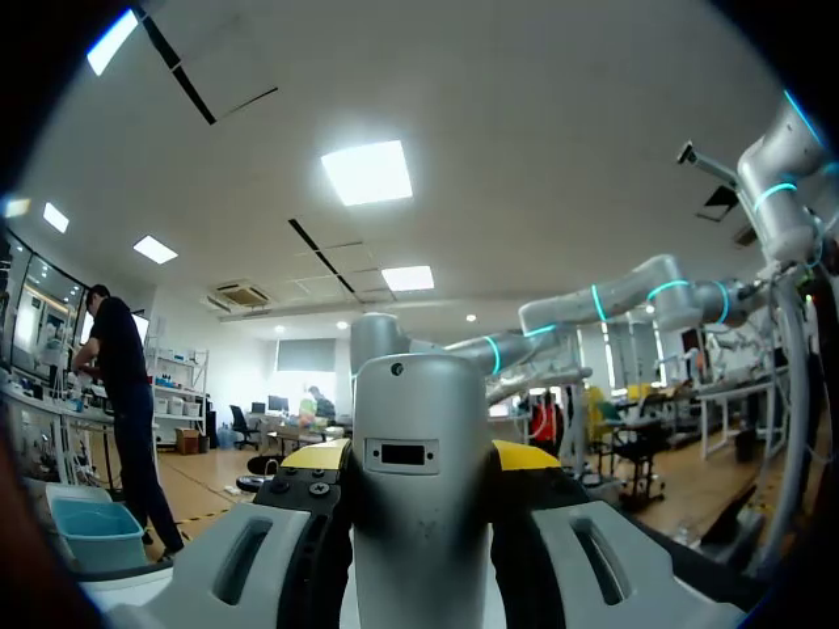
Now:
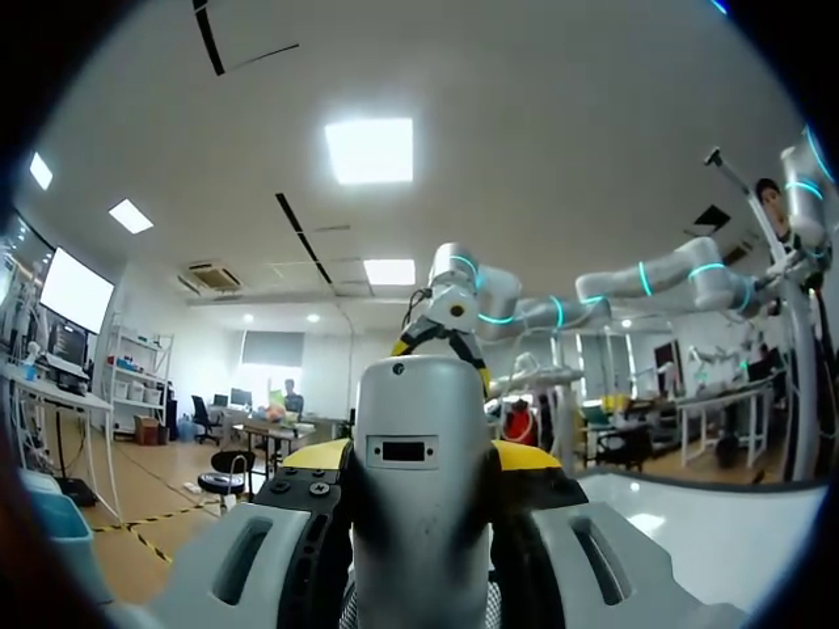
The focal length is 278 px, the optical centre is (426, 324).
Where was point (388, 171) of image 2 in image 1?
[388, 190]
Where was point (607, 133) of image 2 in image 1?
[598, 124]
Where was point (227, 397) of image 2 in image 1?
[264, 404]
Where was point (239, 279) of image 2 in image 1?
[266, 295]
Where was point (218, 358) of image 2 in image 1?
[253, 368]
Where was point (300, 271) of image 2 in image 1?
[323, 284]
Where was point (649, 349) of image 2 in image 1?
[676, 334]
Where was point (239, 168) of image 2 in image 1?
[250, 201]
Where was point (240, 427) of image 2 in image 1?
[274, 434]
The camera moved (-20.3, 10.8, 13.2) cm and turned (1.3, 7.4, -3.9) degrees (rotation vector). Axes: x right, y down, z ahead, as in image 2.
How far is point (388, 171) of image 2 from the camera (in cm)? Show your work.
Match in image 1: (388, 190)
Lens distortion: too large to triangulate
Depth by eye ≈ 183.0 cm
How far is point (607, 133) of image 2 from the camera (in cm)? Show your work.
Match in image 1: (598, 124)
Lens distortion: too large to triangulate
Depth by eye ≈ 133.7 cm
